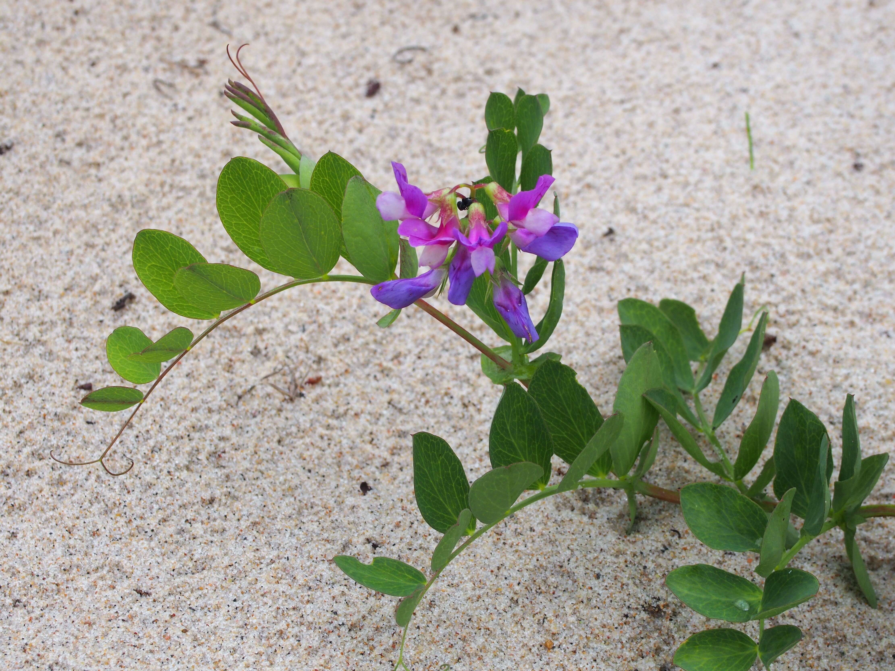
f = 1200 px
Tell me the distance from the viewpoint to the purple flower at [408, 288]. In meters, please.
~0.303 meters
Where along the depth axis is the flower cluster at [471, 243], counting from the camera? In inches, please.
~11.6 inches
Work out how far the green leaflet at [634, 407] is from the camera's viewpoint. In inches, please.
~13.2 inches
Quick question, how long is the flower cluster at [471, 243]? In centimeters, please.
~4.7 centimeters
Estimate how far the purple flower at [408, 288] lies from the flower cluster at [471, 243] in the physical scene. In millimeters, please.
~21 millimeters
